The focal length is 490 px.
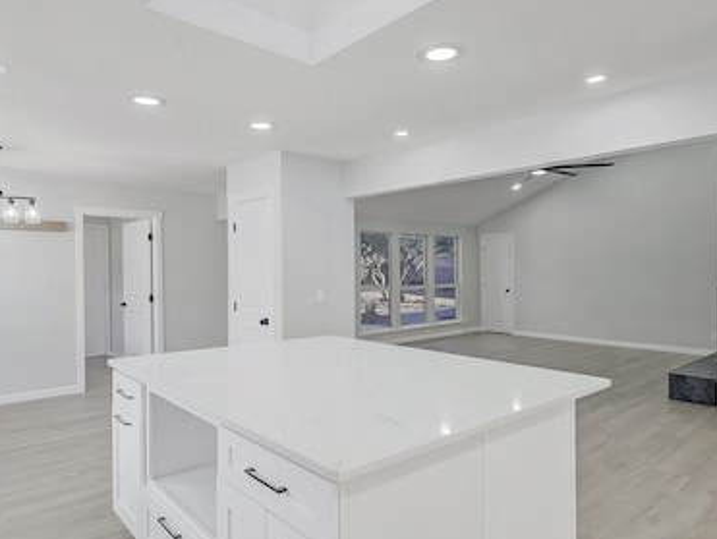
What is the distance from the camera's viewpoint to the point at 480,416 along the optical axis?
57.8 inches

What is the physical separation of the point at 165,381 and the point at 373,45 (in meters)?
1.66

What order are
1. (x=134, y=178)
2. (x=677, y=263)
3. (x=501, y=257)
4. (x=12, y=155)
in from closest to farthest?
1. (x=12, y=155)
2. (x=134, y=178)
3. (x=677, y=263)
4. (x=501, y=257)

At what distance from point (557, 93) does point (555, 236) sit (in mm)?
6744

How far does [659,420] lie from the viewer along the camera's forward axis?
452cm

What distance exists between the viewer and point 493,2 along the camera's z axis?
6.19 ft

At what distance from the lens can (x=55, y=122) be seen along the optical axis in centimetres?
296

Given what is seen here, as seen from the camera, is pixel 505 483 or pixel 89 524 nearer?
pixel 505 483

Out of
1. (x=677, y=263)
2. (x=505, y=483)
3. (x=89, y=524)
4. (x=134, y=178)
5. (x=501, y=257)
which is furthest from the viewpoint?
(x=501, y=257)

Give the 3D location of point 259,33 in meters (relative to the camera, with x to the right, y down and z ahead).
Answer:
(-0.44, -1.01, 2.07)

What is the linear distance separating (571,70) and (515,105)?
1.85ft

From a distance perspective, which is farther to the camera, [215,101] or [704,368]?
[704,368]

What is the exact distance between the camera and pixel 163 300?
5684mm

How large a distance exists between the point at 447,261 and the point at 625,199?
9.80ft

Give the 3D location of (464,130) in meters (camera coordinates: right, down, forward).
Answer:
(0.74, -1.03, 3.79)

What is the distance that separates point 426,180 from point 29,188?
12.6ft

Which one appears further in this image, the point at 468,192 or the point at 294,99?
the point at 468,192

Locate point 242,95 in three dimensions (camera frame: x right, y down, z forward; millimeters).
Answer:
(-662, -965, 2666)

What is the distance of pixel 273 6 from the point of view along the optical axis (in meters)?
2.07

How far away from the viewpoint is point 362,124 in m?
3.41

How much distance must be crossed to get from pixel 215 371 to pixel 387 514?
1037 millimetres

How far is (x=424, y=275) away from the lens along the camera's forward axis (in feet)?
30.6

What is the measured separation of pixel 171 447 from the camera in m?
2.07
